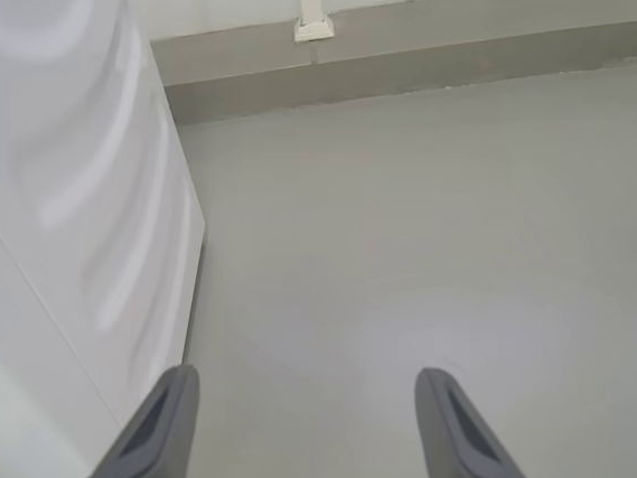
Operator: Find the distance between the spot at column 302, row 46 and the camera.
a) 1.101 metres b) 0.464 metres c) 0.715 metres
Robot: a
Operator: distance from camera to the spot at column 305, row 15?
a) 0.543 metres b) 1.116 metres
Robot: b
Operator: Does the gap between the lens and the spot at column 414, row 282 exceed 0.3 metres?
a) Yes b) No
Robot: a
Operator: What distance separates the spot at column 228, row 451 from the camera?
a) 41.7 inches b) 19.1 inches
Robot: b
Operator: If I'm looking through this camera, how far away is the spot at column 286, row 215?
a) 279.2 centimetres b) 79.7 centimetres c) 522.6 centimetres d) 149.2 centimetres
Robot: b
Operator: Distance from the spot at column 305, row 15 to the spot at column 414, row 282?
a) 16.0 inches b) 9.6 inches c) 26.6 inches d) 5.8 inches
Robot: c
